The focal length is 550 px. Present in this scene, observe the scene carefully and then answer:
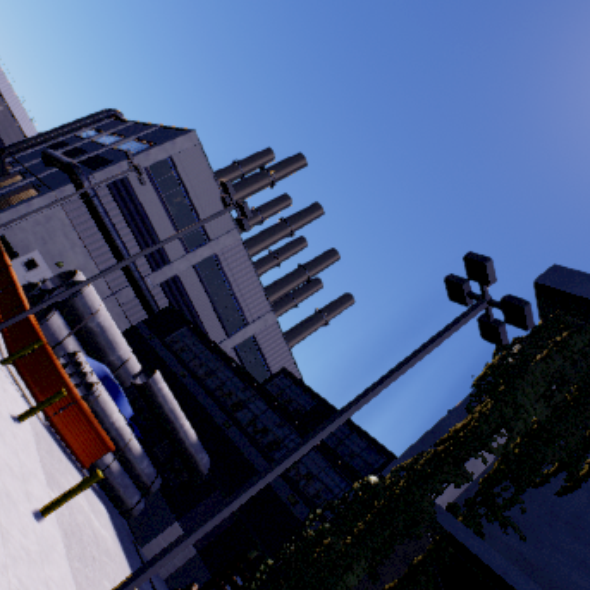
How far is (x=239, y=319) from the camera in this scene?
46.4 m

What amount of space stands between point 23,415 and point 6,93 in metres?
75.2

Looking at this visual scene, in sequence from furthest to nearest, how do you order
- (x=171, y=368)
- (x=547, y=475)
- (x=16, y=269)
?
1. (x=16, y=269)
2. (x=171, y=368)
3. (x=547, y=475)

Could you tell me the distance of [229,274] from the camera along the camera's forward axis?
44.6 m

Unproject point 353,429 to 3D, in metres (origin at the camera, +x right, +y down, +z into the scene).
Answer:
(3.08, 6.54, 28.05)

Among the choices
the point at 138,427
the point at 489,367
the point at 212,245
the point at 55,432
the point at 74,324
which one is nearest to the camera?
the point at 489,367

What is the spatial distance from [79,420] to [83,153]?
104ft

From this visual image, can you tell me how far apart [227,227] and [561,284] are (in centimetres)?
3482

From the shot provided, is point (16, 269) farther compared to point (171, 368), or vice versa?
point (16, 269)

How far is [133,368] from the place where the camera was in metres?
29.8

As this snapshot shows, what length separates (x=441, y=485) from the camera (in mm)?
8576

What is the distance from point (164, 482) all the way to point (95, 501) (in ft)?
17.9

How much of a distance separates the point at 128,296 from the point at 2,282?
47.8 ft

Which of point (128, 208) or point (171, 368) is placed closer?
point (171, 368)

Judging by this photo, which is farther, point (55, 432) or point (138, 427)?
point (138, 427)

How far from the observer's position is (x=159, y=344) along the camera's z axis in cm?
3567

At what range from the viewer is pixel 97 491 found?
72.1ft

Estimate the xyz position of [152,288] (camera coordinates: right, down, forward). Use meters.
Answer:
(-10.10, -0.79, 41.92)

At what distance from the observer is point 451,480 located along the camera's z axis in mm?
8618

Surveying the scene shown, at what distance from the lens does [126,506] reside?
23808 mm

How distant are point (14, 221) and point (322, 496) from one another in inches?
971

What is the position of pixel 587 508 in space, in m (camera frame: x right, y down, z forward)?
(4.36, 3.13, 7.98)

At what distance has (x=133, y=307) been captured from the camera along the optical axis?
137ft
